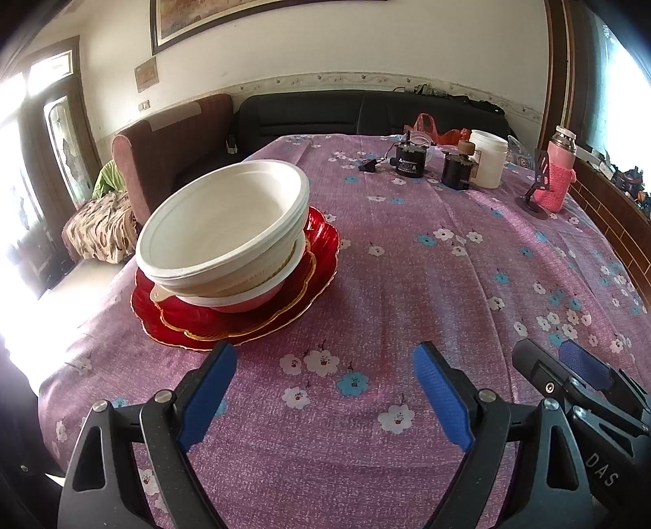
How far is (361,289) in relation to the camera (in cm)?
24.0

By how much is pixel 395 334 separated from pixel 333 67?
69.44 inches

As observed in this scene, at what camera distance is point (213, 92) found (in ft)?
4.708

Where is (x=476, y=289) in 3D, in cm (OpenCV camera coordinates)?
(16.0, 1.5, 23.1)

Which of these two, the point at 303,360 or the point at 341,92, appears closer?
the point at 303,360

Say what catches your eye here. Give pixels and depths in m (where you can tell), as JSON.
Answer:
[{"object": "red scalloped glass plates", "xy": [317, 260]}, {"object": "gilt-framed painting", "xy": [242, 11]}, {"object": "small black cylindrical jar", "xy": [411, 162], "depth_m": 0.413}, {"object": "stacked white round bowls", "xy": [221, 227], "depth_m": 0.229}]

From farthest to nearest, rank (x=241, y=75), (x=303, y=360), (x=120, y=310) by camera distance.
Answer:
(x=241, y=75) > (x=120, y=310) > (x=303, y=360)

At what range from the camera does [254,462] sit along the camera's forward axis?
12.7 centimetres

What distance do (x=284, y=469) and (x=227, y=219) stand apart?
22.2 cm

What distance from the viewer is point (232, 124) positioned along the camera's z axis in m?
1.422

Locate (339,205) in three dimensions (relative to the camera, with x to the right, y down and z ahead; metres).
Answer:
(0.021, -0.100, 0.351)

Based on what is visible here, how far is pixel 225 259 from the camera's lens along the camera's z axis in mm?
133

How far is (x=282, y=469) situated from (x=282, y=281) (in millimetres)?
137

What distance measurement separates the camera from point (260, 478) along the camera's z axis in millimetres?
119

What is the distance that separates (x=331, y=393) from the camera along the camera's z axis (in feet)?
0.551

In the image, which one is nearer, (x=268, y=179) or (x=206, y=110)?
(x=268, y=179)

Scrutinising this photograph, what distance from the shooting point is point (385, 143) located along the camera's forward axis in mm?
583

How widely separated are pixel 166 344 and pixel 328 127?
59.41 inches
